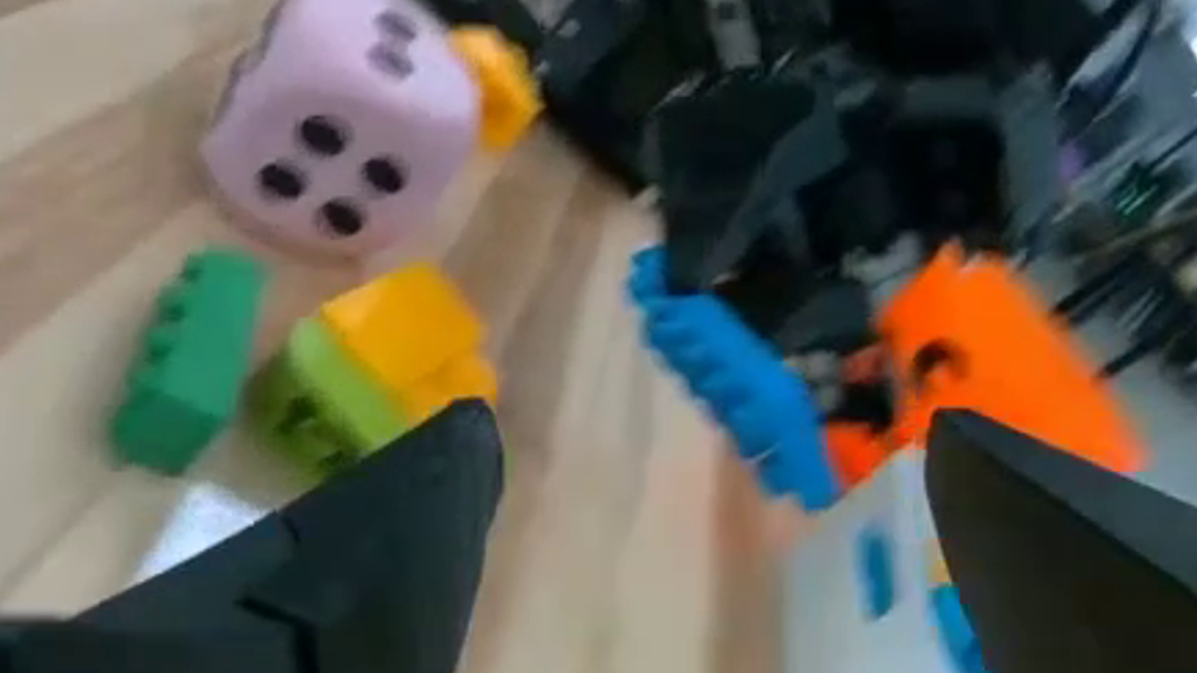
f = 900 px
Question: Poking the yellow block @ x=404, y=321 so it moves away from the image's vertical centre line: left or right side?
Answer: Right.

Question: Looking at this photo, which side of the yellow block @ x=404, y=321 holds the green block @ x=191, y=362, right or left?
Answer: Left.

